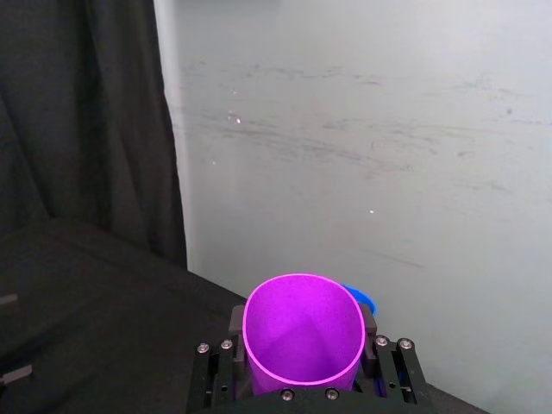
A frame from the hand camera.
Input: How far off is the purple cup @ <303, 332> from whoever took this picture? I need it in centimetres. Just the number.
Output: 16.8
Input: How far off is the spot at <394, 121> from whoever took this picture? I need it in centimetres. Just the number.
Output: 57.4
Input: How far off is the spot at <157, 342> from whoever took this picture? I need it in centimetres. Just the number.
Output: 42.2
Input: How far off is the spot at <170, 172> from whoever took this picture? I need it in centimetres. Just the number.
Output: 85.2
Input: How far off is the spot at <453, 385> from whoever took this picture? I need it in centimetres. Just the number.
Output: 70.2
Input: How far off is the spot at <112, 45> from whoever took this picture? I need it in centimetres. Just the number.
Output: 69.9
